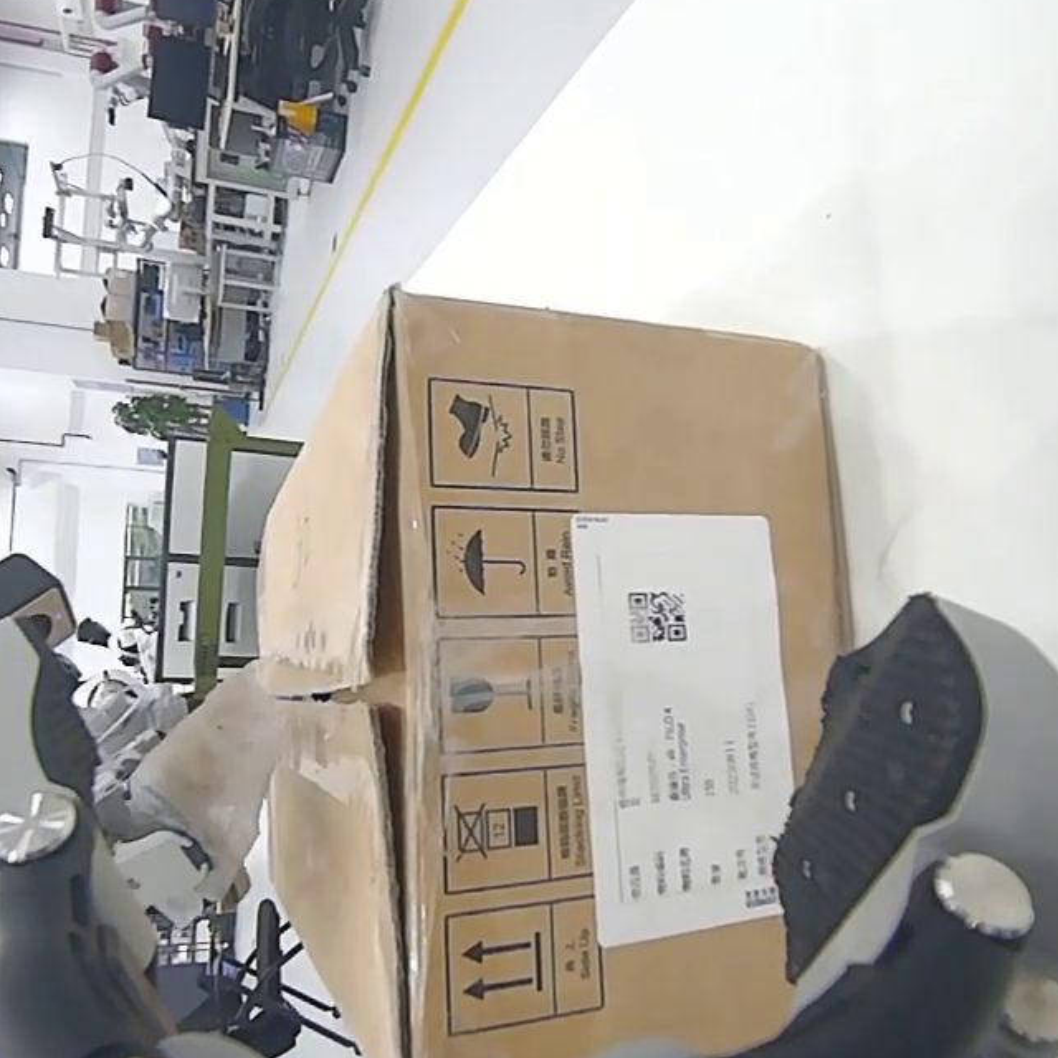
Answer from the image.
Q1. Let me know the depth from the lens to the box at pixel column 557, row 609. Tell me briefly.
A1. Roughly 9.2 in from the viewpoint.

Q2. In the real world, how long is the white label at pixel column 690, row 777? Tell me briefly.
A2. 5.2 in.

